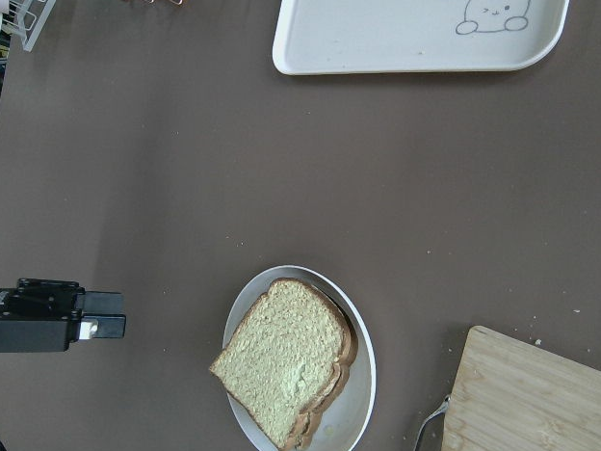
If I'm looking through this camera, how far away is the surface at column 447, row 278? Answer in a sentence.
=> The depth at the surface at column 447, row 278 is 15 inches.
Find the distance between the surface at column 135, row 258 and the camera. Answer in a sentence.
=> From the lens, the surface at column 135, row 258 is about 28 inches away.
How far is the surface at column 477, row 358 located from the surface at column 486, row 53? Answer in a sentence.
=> The distance separating the surface at column 477, row 358 and the surface at column 486, row 53 is roughly 10 inches.
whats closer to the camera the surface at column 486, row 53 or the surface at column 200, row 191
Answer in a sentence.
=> Of the surface at column 486, row 53 and the surface at column 200, row 191, the shallower in depth is the surface at column 486, row 53.
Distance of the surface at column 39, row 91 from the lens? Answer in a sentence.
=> The camera's distance to the surface at column 39, row 91 comes out to 40 inches.
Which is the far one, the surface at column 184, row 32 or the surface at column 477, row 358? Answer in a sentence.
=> Checking the surface at column 184, row 32 against the surface at column 477, row 358, the farther from the camera turns out to be the surface at column 184, row 32.
